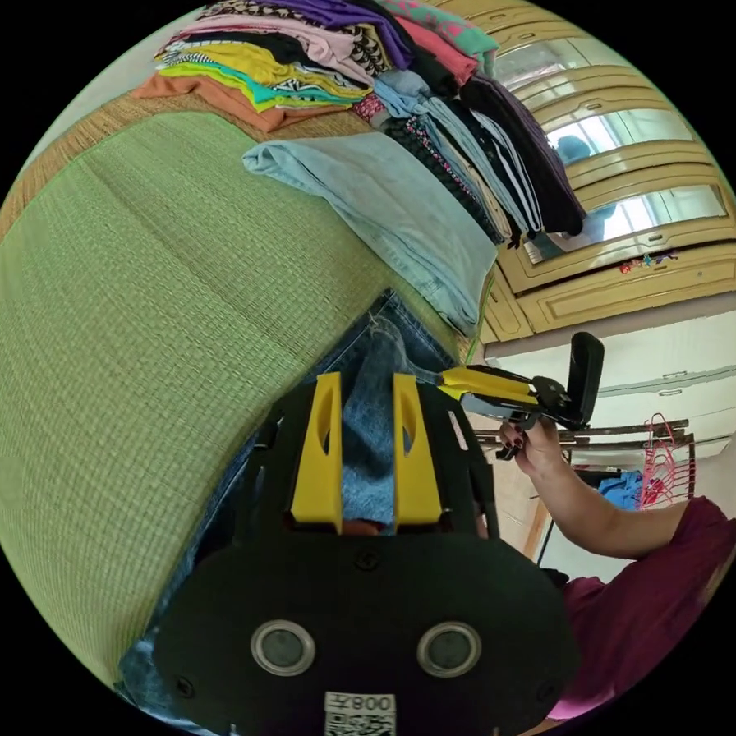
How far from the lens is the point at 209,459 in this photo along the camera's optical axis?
26.5 cm

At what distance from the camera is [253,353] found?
32.7 cm

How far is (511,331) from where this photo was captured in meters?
2.165

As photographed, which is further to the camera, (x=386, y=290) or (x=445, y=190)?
(x=445, y=190)

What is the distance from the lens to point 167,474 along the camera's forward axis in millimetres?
225

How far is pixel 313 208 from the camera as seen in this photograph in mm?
436

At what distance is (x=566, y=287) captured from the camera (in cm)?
148.5

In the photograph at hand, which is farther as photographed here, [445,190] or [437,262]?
[445,190]

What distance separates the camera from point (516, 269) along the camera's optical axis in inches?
63.27

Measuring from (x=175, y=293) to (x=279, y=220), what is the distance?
242mm

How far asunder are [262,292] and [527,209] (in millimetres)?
1023

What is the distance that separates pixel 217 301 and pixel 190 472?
0.255 meters

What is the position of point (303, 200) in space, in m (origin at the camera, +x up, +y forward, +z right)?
(0.373, 0.425, -0.141)

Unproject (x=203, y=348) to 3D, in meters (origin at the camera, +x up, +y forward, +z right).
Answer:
(0.032, 0.285, -0.238)

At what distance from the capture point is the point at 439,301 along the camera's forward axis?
0.555m

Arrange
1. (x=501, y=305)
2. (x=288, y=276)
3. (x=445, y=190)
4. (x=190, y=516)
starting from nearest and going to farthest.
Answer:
1. (x=190, y=516)
2. (x=288, y=276)
3. (x=445, y=190)
4. (x=501, y=305)

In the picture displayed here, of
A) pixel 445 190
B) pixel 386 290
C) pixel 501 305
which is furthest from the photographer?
pixel 501 305

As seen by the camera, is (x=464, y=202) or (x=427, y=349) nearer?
(x=427, y=349)

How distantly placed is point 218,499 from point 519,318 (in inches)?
98.56

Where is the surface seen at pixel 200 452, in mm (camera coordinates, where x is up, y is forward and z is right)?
(-114, 260, -235)

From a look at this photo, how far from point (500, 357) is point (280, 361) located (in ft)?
8.249

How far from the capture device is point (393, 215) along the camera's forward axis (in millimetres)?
452

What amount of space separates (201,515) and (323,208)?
0.624m
